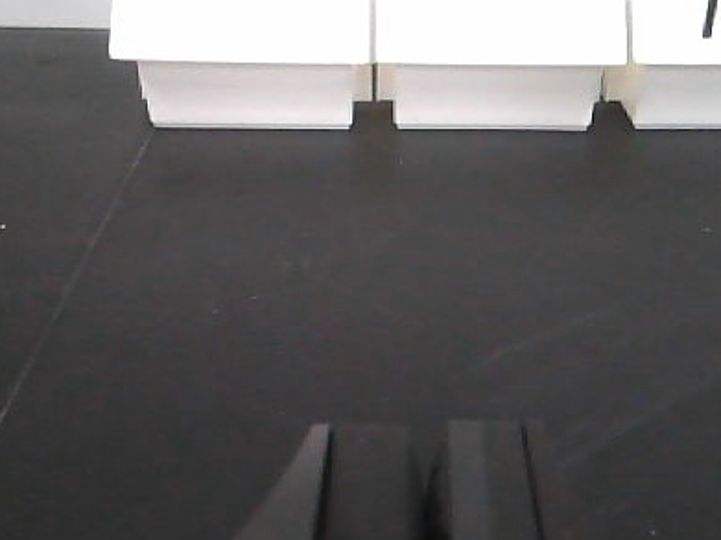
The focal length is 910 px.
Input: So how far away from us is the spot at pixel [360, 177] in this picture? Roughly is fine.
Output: 53 cm
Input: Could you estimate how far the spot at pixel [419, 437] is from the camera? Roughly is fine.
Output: 34 cm
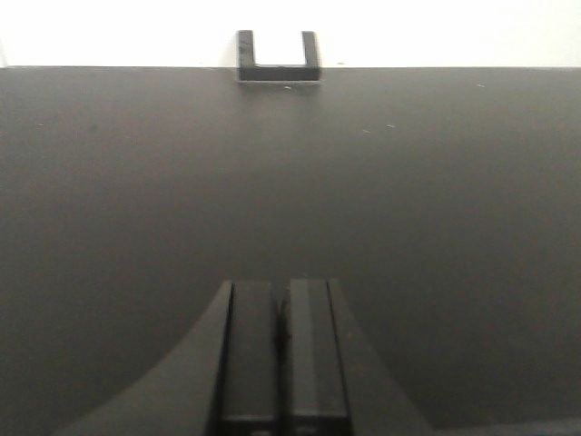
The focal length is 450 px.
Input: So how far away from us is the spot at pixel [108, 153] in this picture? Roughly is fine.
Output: 52 cm
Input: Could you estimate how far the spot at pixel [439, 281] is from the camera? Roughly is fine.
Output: 35 cm
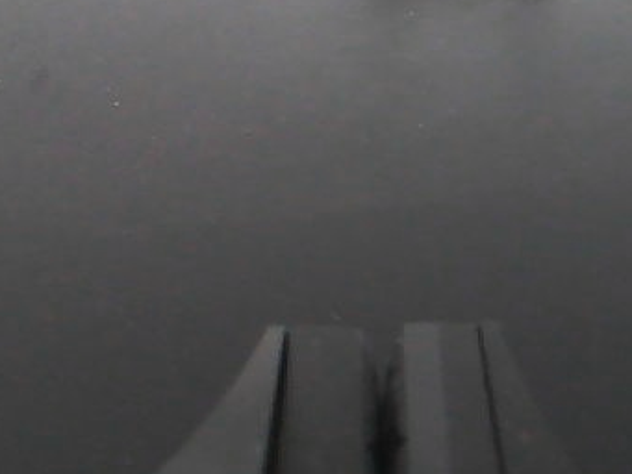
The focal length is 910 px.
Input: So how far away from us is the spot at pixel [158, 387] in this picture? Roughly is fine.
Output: 33 cm
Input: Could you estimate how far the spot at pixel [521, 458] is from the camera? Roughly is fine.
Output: 9 cm
